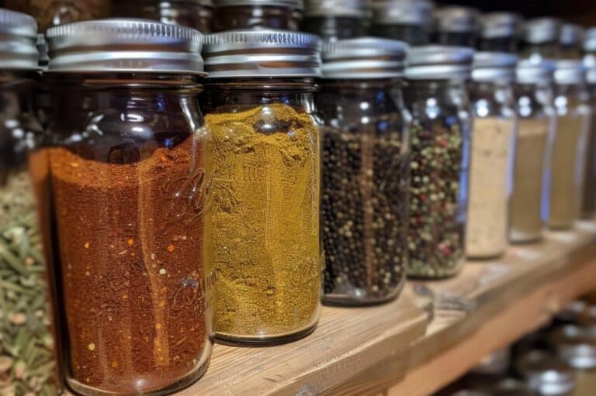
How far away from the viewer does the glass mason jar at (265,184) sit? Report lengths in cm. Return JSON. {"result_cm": 47.6}
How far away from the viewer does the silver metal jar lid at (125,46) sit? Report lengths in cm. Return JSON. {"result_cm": 40.7}
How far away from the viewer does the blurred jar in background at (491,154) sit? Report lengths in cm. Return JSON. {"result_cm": 67.7}
